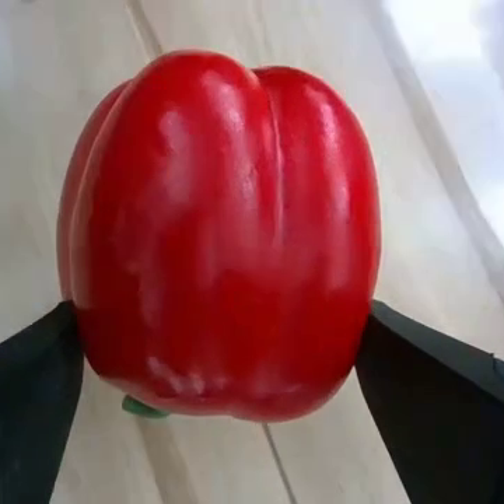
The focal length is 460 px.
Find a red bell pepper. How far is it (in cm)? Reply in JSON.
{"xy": [219, 217], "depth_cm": 8.0}
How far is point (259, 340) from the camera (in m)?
0.084
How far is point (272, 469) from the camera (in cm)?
16.6
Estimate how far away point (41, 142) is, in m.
0.177
